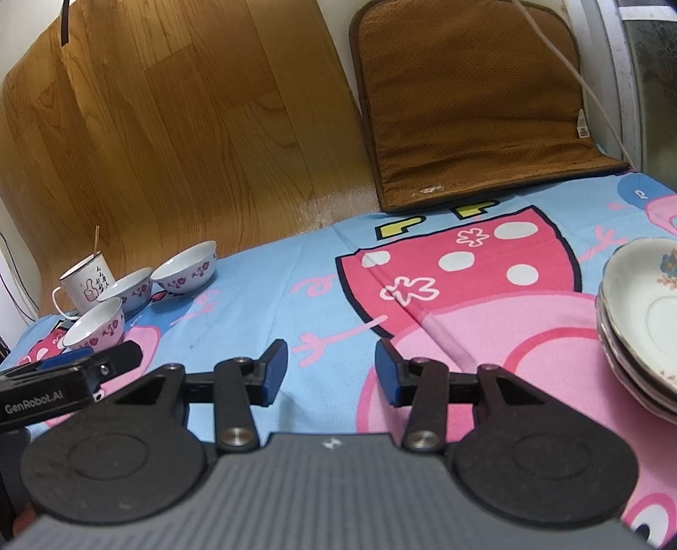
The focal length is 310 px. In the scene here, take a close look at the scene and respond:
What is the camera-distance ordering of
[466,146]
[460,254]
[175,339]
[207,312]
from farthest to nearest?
[466,146]
[207,312]
[175,339]
[460,254]

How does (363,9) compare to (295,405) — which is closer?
(295,405)

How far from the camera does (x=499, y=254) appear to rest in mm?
216

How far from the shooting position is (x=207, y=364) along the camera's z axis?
0.705 feet

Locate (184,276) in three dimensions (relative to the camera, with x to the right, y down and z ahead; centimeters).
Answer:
(-15.5, 0.5, 31.2)

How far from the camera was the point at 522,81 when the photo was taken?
32.1 centimetres

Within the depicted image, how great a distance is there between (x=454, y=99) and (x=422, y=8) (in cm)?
13.4

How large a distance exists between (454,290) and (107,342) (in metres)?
0.32

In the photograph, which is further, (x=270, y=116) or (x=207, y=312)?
(x=270, y=116)

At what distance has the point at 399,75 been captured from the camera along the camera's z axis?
13.24 inches

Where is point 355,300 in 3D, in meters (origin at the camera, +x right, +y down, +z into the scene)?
(0.018, 0.020, 0.230)

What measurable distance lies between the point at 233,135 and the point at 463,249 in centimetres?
33.5

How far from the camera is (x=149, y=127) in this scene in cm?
38.0

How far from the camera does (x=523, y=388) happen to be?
2.76 inches

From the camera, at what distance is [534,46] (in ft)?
0.95

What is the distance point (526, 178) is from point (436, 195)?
10.9 centimetres

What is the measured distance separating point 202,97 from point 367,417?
16.91 inches

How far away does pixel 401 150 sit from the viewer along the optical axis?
0.39 m

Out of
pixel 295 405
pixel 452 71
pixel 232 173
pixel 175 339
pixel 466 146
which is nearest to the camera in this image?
pixel 295 405

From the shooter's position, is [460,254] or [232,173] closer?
[460,254]

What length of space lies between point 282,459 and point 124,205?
1.763 ft

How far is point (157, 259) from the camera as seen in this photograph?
459mm

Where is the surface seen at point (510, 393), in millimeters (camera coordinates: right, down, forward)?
(50, 34, 73)
